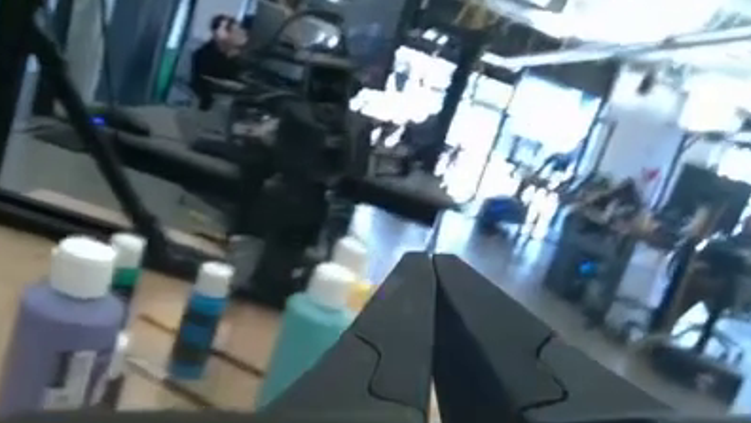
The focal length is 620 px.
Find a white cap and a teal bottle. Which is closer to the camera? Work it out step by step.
White cap: pixel (84, 257), depth ≈ 29.7 cm
Teal bottle: pixel (315, 325), depth ≈ 40.1 cm
Depths: 29.7 < 40.1
Closer to the camera: white cap
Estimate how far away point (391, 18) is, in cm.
116.9
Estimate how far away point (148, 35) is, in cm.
516.3
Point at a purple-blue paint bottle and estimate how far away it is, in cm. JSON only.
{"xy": [71, 312], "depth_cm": 29.6}
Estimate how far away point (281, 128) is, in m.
0.579
